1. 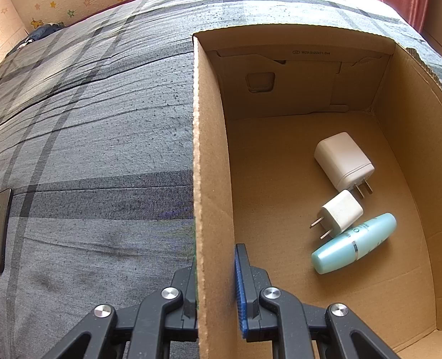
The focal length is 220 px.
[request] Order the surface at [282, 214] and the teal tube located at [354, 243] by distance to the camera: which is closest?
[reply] The teal tube located at [354, 243]
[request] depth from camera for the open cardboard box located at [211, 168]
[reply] ~106 mm
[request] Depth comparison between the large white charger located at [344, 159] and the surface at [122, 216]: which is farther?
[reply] The surface at [122, 216]
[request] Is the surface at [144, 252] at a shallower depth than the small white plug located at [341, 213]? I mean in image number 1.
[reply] No
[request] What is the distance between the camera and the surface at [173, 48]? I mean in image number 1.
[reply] ~365 mm
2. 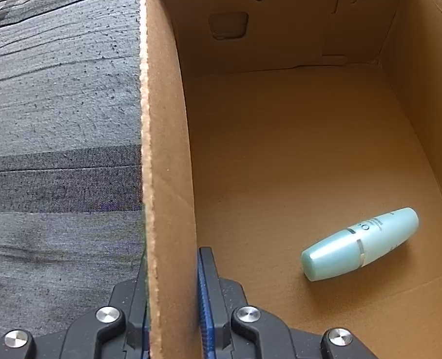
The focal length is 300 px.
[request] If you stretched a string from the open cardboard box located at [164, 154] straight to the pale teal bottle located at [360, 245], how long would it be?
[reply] ~128 mm
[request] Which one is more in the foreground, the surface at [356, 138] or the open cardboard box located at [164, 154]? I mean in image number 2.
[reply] The open cardboard box located at [164, 154]
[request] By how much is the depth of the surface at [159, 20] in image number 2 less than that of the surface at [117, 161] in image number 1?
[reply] 105 mm
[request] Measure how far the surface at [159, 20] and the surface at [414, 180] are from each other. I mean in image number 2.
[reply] ~218 mm
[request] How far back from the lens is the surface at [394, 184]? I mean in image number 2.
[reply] ~207 mm
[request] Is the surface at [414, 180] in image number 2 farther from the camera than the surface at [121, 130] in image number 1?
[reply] No
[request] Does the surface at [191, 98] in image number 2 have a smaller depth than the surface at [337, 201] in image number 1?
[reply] No
